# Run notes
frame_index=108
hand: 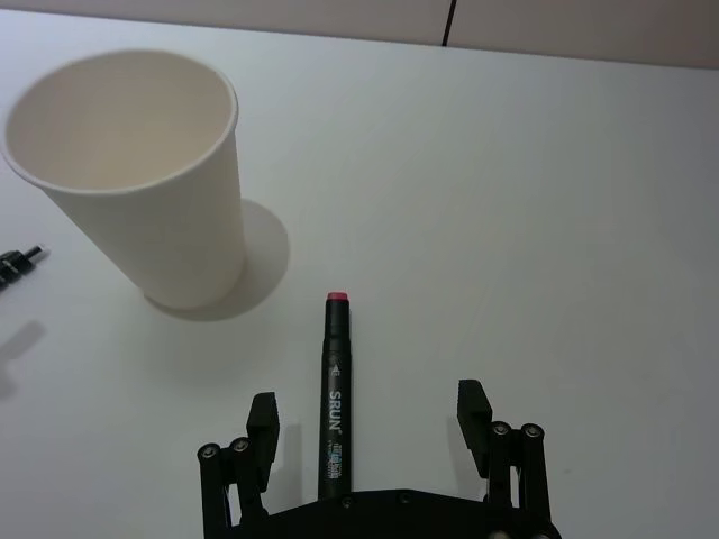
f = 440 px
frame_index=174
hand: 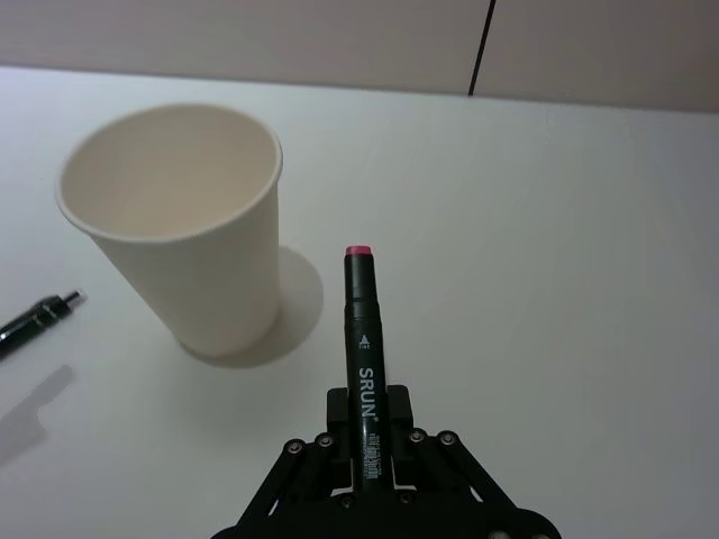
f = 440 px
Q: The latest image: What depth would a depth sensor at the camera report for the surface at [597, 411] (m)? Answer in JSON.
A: {"result_m": 0.255}
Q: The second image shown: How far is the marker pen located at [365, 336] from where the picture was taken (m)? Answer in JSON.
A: {"result_m": 0.170}
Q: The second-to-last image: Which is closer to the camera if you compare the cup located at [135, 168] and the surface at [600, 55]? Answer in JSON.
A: {"result": "cup located at [135, 168]"}
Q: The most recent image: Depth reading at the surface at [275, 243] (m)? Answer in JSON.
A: {"result_m": 0.225}
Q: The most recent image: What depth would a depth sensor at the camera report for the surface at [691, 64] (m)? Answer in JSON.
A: {"result_m": 0.403}
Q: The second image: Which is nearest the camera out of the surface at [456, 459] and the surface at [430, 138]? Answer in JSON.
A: {"result": "surface at [456, 459]"}
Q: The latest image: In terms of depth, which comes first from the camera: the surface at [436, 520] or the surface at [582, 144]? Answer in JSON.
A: {"result": "surface at [436, 520]"}
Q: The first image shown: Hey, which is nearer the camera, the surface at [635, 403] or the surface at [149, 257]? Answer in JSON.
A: {"result": "surface at [149, 257]"}
